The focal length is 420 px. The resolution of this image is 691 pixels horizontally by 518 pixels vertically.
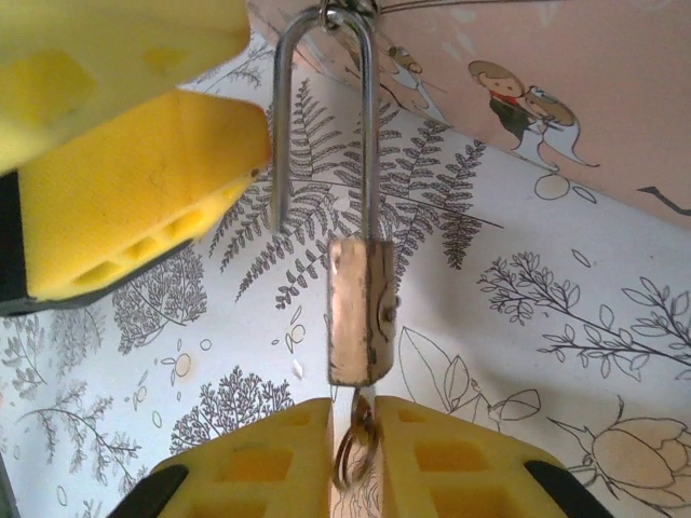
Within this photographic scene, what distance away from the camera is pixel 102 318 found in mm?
211

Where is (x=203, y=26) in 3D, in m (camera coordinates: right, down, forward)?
(-0.018, -0.029, 0.053)

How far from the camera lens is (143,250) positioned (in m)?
0.096

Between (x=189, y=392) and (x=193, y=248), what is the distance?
0.209 feet

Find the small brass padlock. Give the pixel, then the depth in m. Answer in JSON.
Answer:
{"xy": [362, 313], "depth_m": 0.077}

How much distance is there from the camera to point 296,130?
17.9 cm

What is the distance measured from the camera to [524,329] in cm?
10.2

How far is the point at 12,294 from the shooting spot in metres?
0.085

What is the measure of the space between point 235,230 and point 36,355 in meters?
0.159

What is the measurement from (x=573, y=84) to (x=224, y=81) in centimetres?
20.4

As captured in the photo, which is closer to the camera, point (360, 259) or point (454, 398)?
point (360, 259)

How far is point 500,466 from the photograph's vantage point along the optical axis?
63 millimetres

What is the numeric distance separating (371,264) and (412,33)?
0.056m

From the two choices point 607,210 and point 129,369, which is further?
point 129,369

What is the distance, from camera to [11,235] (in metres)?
0.085

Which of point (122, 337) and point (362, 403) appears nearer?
point (362, 403)

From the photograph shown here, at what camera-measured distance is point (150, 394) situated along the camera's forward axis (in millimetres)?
170

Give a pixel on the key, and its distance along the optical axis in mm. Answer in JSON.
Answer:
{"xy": [362, 426], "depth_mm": 93}

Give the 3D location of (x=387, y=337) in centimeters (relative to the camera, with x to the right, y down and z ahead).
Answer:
(0.7, 1.5, 8.1)
